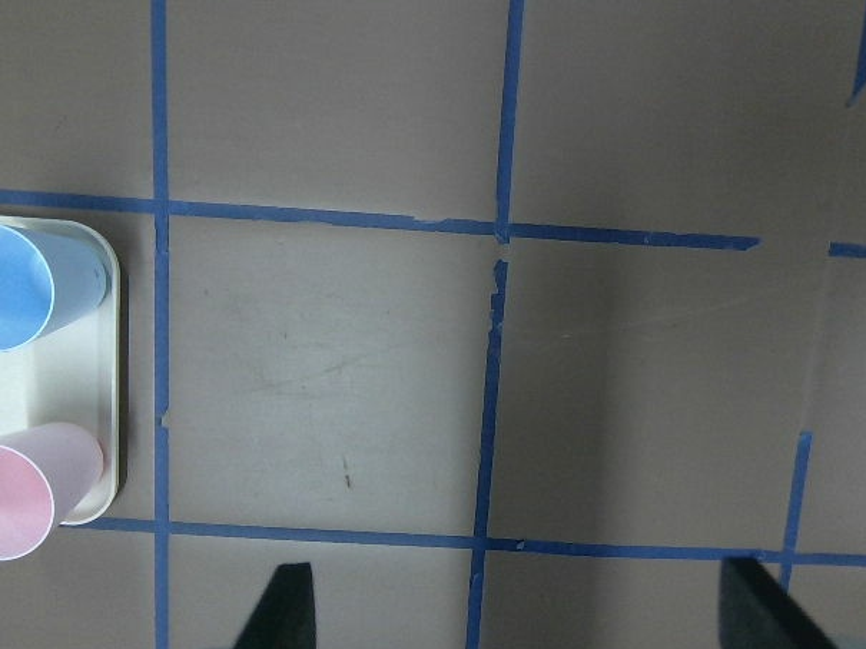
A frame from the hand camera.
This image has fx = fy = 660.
Tell me the gap between the fingertips and the cup at pixel (49, 462). Give it in inches. Format: JSON
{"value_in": 14.8}
